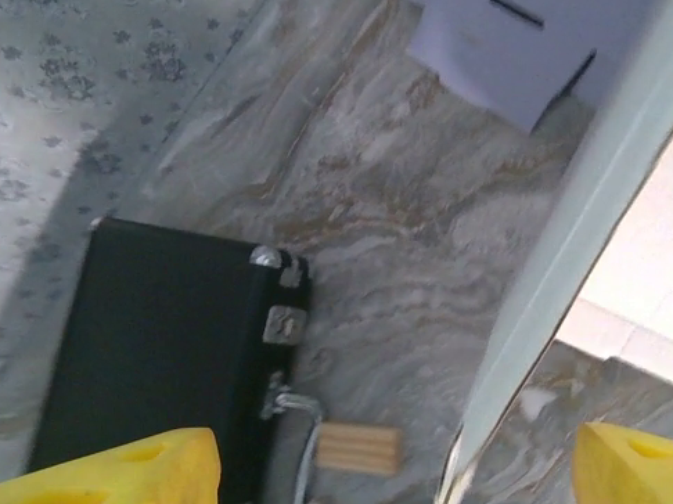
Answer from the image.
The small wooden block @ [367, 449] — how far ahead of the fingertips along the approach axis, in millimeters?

About 203 mm.

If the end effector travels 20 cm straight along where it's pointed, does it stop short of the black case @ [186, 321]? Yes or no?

Yes.

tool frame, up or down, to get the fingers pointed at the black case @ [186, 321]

Down.

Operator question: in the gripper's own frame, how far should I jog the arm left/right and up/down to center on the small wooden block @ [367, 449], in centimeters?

Left: 1.5 cm, then down: 20.4 cm.

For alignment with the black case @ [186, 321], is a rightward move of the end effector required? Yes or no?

No.

